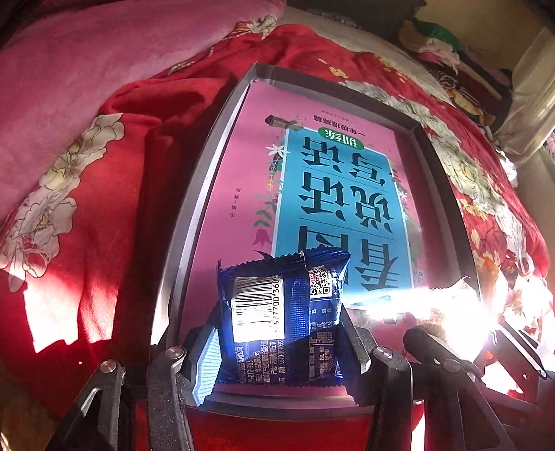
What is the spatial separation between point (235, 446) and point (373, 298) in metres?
0.130

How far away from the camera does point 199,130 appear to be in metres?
0.180

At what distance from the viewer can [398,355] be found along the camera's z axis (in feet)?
0.223

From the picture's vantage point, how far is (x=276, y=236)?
155 mm

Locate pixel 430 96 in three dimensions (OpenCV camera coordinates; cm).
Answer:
(42.8, -38.0, 50.0)

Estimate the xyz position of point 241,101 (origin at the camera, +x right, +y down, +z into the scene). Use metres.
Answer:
(-0.036, -0.124, 0.213)

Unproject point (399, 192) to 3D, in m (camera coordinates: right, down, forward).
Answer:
(0.120, -0.035, 0.212)

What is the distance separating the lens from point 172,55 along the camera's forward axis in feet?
0.759

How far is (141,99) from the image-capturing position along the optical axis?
0.592ft

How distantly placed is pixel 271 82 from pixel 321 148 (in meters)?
0.102

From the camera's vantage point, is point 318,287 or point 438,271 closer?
point 318,287

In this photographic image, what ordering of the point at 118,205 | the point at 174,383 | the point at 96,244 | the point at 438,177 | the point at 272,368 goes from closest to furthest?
the point at 174,383 < the point at 272,368 < the point at 96,244 < the point at 118,205 < the point at 438,177

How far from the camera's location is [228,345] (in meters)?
0.092

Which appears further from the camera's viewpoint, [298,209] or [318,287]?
[298,209]

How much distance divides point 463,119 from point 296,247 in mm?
712

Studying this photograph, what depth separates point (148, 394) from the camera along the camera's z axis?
0.163 feet

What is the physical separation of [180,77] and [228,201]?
0.639ft

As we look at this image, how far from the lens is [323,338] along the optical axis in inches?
3.72

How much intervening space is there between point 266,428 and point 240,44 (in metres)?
0.467

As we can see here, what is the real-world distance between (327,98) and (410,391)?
0.277 m

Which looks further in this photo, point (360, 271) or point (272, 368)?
point (360, 271)

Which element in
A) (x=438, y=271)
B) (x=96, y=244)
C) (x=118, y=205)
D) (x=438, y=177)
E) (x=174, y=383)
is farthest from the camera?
(x=438, y=177)

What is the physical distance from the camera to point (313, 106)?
0.242m
